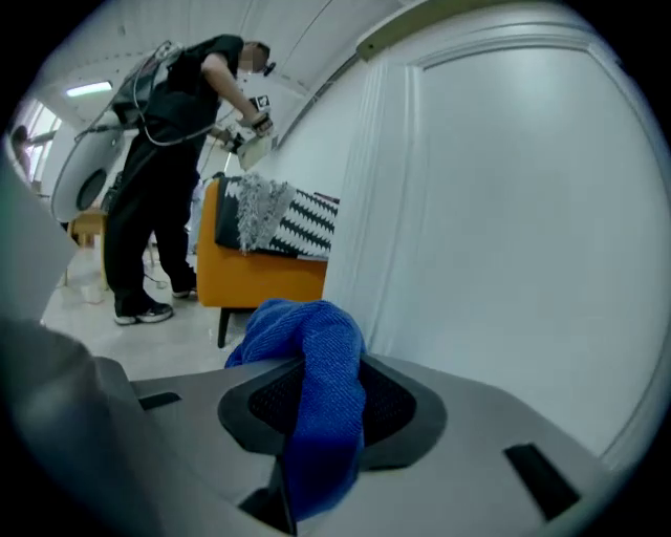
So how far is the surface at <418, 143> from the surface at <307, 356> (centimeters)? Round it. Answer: Approximately 18 cm.
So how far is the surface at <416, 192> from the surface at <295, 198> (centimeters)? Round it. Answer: Approximately 44 cm.
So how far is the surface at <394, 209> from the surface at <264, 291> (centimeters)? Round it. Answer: Approximately 48 cm.
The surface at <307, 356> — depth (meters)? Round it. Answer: Approximately 0.08 m.
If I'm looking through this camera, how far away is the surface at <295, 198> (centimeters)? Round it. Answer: Approximately 47 cm.
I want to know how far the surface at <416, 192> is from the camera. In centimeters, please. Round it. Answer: Approximately 11 cm.
